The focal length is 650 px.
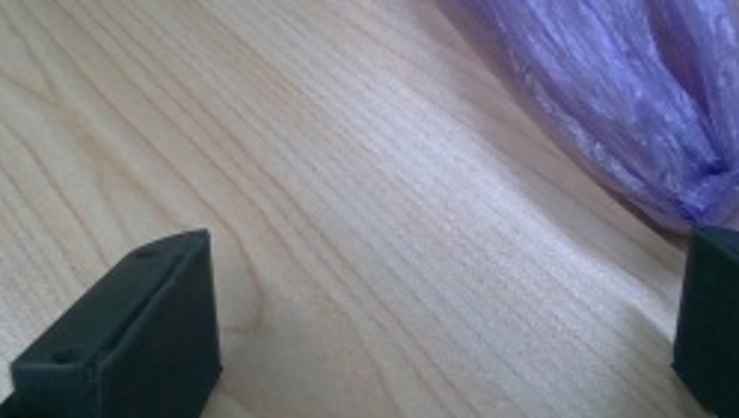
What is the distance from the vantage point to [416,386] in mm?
102

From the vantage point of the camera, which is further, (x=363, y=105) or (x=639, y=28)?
(x=363, y=105)

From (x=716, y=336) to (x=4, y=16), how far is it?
0.154 metres

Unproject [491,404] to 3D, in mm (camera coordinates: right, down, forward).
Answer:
(19, 31, 100)

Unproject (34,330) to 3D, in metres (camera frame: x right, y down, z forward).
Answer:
(-0.056, 0.020, 0.109)

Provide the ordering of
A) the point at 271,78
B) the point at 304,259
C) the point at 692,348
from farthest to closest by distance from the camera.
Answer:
the point at 271,78
the point at 304,259
the point at 692,348

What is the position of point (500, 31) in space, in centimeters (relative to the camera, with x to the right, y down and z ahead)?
(2.5, -3.4, 12.3)

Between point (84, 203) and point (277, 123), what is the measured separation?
0.128 ft

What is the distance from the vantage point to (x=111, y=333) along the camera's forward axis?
6.4 centimetres

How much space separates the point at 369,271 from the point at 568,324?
35 mm

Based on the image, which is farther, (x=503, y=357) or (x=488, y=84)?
(x=488, y=84)

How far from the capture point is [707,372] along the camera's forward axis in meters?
0.082

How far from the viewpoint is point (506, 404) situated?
0.329ft

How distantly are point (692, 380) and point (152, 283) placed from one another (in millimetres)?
80

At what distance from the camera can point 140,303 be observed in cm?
7.0

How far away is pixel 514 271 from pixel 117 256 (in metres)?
0.070

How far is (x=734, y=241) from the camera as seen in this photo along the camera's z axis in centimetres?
7.9

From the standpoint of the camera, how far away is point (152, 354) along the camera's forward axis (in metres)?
0.070

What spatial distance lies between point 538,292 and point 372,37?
0.067 m

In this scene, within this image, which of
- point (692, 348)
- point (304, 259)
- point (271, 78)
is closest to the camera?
point (692, 348)

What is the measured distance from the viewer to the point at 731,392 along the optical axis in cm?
7.7

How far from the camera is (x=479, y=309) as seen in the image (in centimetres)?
10.8

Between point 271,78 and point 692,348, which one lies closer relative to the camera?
point 692,348
